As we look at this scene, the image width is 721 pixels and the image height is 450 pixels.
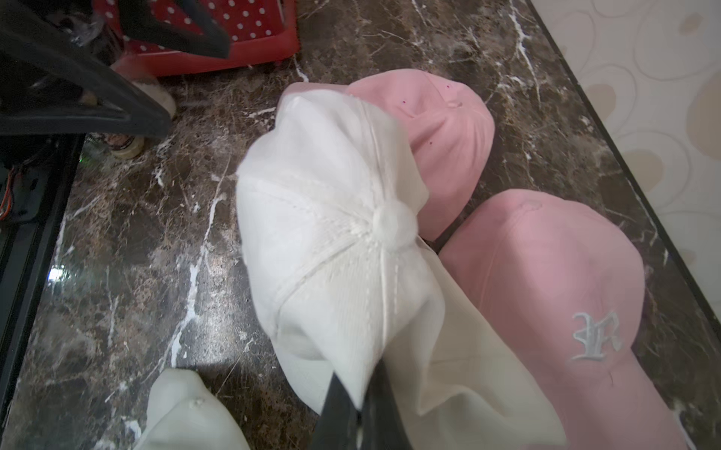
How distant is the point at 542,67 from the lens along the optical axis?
1.278 feet

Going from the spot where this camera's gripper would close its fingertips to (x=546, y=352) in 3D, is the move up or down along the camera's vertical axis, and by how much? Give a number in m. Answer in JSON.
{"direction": "down", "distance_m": 0.044}

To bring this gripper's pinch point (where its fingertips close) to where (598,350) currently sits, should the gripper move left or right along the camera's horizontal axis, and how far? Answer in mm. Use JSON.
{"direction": "right", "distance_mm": 181}

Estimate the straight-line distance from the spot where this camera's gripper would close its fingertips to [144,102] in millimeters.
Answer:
153

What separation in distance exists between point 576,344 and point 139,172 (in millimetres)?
491

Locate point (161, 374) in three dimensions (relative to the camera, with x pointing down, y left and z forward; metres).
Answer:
(0.134, 0.189, 0.240)

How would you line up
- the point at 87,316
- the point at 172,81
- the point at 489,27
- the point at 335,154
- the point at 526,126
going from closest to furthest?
the point at 335,154 → the point at 87,316 → the point at 526,126 → the point at 172,81 → the point at 489,27

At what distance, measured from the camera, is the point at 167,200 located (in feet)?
1.022

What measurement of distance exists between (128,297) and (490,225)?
391mm

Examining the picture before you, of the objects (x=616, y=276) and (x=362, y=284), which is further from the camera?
(x=616, y=276)

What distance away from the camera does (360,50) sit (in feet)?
1.318

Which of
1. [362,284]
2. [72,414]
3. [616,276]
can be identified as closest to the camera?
[362,284]

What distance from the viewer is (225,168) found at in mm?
326

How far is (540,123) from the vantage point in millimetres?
354

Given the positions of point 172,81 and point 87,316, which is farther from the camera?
point 172,81

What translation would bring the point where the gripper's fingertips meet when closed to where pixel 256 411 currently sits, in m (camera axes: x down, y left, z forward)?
(0.115, 0.098, 0.142)

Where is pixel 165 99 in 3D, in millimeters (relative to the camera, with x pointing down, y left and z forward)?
(-159, 265, 344)

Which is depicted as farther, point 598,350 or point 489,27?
point 489,27

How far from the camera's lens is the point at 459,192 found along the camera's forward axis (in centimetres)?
25.4

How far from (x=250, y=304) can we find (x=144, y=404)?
123 millimetres

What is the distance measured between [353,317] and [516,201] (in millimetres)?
255

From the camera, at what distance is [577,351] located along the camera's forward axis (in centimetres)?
19.2

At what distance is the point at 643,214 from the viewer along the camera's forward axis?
307 millimetres

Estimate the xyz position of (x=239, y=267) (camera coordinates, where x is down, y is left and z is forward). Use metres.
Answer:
(0.046, 0.135, 0.283)

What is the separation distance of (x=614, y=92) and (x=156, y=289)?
0.644 metres

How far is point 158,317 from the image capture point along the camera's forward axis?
10.45 inches

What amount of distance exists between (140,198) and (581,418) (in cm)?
49.6
